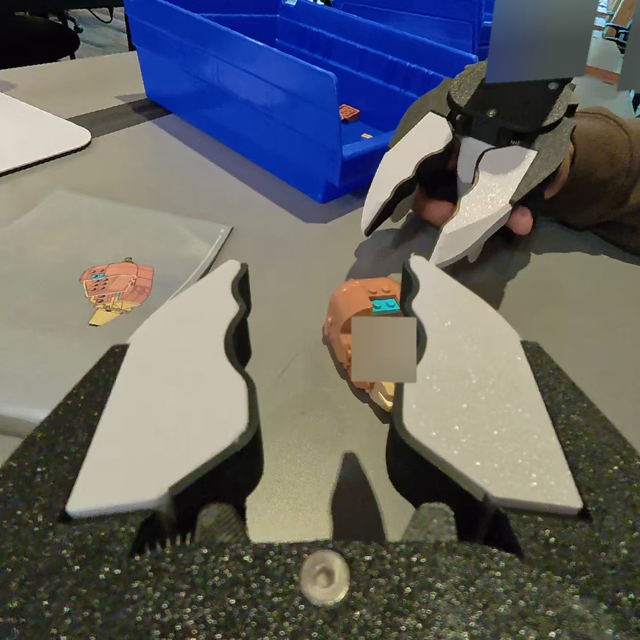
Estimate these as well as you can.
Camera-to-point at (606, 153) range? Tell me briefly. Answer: About 30.7 cm.
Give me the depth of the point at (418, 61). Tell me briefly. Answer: The camera is 41.7 cm from the point at (418, 61).
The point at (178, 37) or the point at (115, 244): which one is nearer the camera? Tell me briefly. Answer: Closer: the point at (115, 244)
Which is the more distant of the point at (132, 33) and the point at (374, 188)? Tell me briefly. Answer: Looks like the point at (132, 33).
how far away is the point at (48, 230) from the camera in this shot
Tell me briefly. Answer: The camera is 26.0 cm from the point at (48, 230).
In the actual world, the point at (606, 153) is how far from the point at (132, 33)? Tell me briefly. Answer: The distance is about 43.9 cm.
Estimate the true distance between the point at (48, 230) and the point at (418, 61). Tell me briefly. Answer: 38.1 cm or so.
